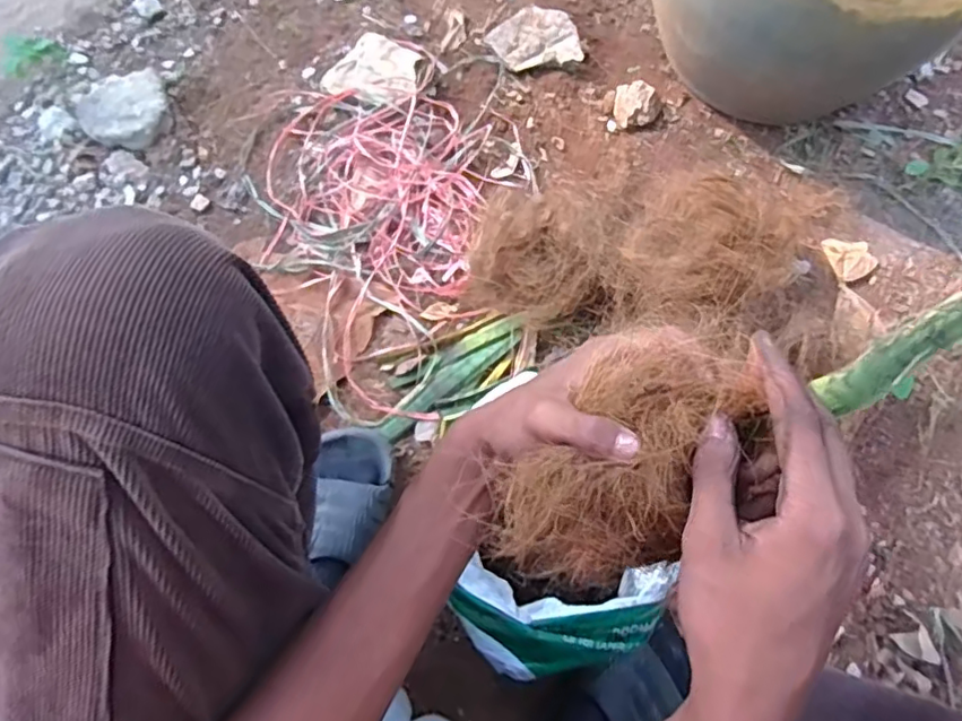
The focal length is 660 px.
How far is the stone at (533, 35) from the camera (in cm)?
95.3
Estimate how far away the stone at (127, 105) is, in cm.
88.2
